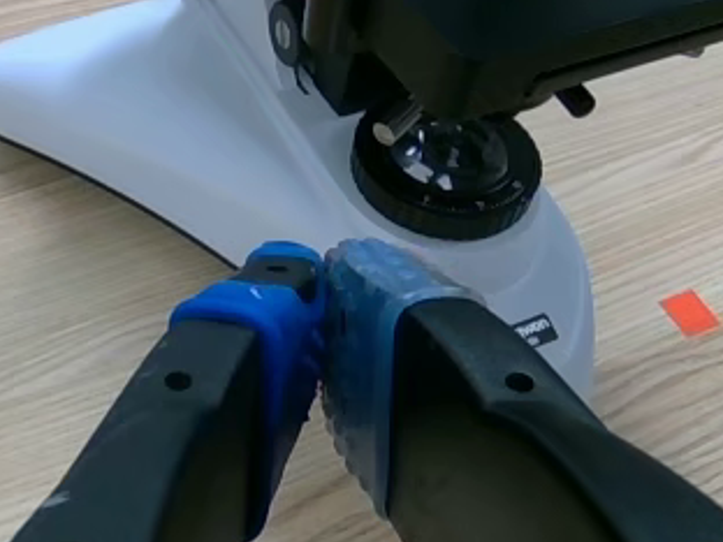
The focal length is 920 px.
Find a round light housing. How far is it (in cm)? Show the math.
Position in the image: (450, 174)
Opposite edges: (352, 177), (538, 180)
Apparent span = √((538 - 352)² + (180 - 177)²) = 186 px
Real span ≈ 6.2 cm
Distance from the camera = focal length · real span / apparent span = 920 · 6.2 / 186 = 30.7 cm
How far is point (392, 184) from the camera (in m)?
0.302
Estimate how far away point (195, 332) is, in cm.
10.1
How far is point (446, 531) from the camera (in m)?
0.098
